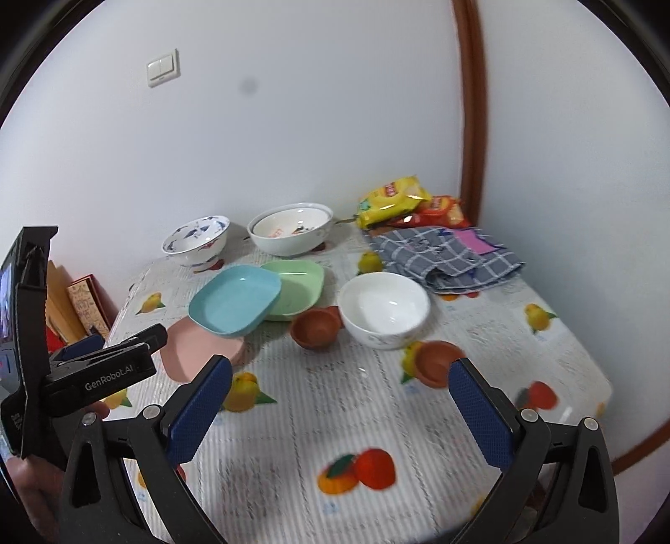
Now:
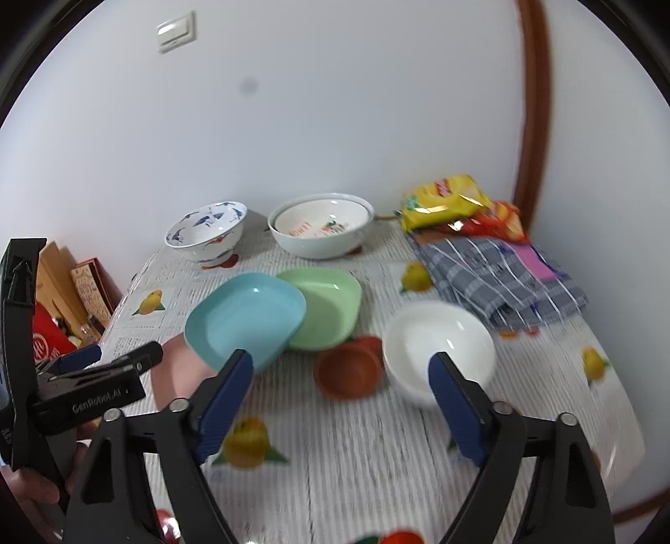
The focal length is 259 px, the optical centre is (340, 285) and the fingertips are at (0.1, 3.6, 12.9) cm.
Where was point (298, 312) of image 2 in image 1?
[275, 290]
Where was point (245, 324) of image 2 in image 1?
[235, 304]
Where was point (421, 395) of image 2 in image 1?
[375, 340]
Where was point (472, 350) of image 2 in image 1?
[410, 303]
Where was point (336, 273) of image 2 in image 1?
[304, 263]
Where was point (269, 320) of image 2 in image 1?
[253, 299]
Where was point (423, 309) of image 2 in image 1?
[370, 278]
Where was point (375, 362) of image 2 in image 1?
[337, 321]
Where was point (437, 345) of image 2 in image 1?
[384, 304]
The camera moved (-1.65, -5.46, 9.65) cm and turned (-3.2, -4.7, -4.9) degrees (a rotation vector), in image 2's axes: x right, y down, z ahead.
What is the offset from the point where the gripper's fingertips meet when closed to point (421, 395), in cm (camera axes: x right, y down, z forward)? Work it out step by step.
Same point in image 1: (375, 340)
Lens distortion: too large to triangulate
Depth by eye ≈ 20.4 cm
Right of the camera ≈ 7.1 cm
Down from the camera ≈ 9.6 cm
Offset = (right, down, depth) - fingertips = (7.1, 9.6, 20.4) - (0.1, 3.6, 12.9) = (7.0, 6.0, 7.5) cm
Between the fingers? no
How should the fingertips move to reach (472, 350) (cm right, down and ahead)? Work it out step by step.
Same point in image 1: (410, 303)
Lens distortion: too large to triangulate
Depth by eye ≈ 25.2 cm
Right of the camera ≈ 14.6 cm
Down from the camera ≈ 7.2 cm
Offset = (right, down, depth) - fingertips = (14.6, 7.2, 25.2) - (0.1, 3.6, 12.9) = (14.5, 3.6, 12.3) cm
Between the fingers? no
